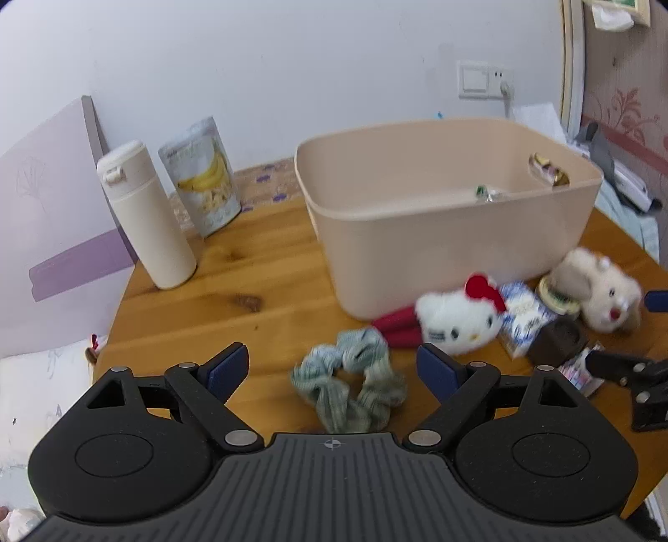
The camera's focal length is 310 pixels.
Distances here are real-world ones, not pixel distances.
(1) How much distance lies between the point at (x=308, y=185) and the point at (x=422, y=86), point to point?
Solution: 0.450 m
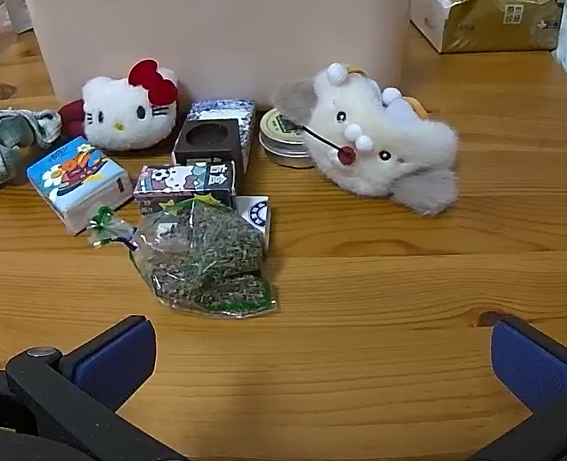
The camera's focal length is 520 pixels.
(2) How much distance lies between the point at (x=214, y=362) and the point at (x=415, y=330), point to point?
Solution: 0.093 m
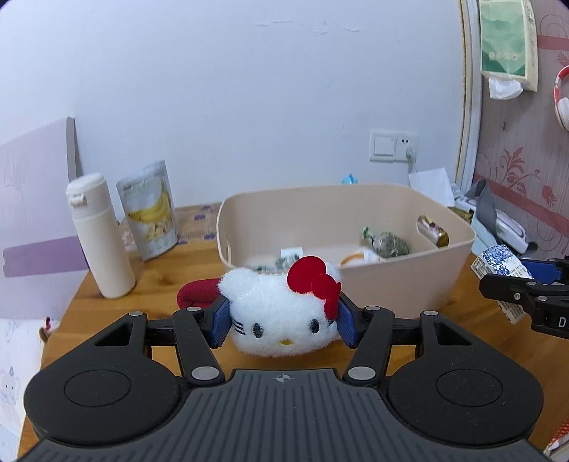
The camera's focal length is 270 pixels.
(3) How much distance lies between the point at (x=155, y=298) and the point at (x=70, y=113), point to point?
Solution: 0.534 m
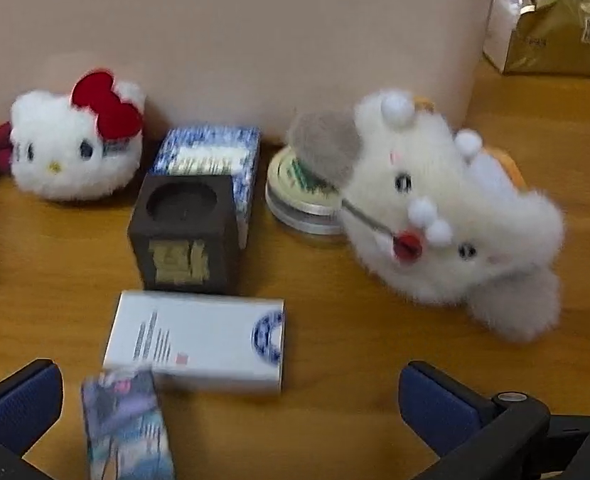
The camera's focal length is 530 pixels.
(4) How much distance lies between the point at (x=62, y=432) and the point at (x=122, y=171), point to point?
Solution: 0.112 m
